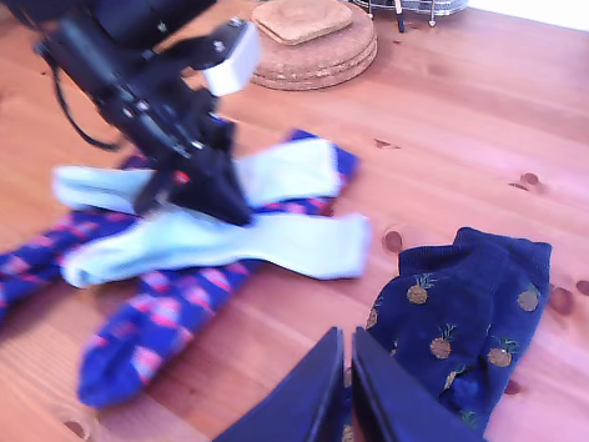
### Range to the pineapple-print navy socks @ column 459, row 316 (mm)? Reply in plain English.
That's 371 mm.

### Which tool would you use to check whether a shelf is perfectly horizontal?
A spirit level

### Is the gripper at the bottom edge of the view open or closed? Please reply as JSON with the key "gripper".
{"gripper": "closed"}

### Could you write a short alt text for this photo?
Colourful patterned socks and pale socks lie on a wooden table beside a black robotic gripper.

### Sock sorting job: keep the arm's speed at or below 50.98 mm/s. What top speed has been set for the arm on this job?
50.98 mm/s

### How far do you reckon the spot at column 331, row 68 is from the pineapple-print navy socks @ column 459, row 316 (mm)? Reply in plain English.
About 369 mm, straight-line.

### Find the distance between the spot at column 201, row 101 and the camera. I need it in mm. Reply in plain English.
I'd say 448 mm.

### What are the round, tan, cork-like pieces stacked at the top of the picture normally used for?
Mats like these are normally used to protect a table from hot pots and dishes.

